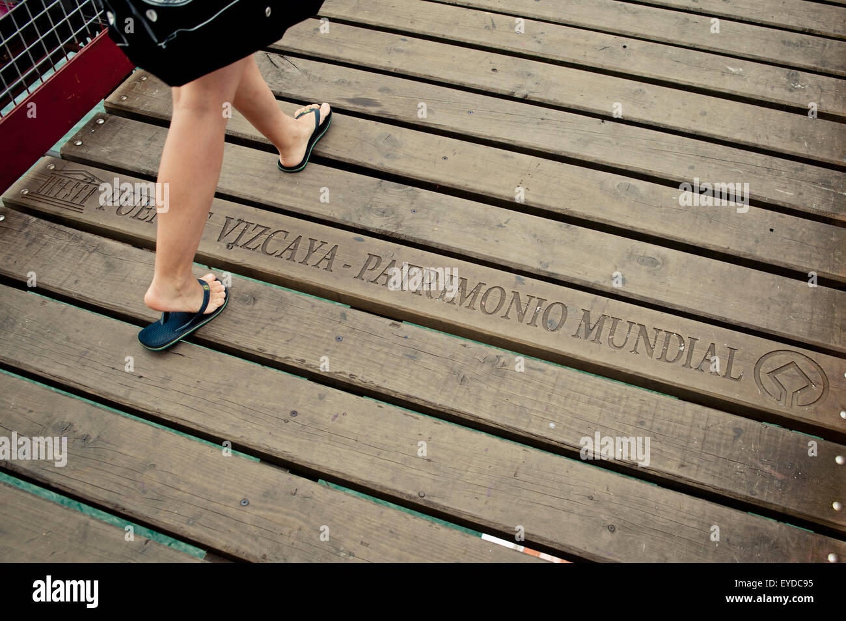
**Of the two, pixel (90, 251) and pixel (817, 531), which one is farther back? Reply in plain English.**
From the camera's viewpoint, the farther of pixel (90, 251) and pixel (817, 531) is pixel (90, 251).

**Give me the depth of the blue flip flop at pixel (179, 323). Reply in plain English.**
The depth of the blue flip flop at pixel (179, 323) is 6.5 feet.

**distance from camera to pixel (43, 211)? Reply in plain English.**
From the lens, pixel (43, 211) is about 7.3 feet away.

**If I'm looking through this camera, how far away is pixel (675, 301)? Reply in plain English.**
Pixel (675, 301) has a depth from the camera of 6.8 feet.

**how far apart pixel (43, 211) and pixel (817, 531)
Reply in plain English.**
The segment joining pixel (43, 211) and pixel (817, 531) has a length of 6.5 feet.

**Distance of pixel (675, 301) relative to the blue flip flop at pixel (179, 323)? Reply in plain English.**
The estimated distance from pixel (675, 301) to the blue flip flop at pixel (179, 323) is 3.8 feet.

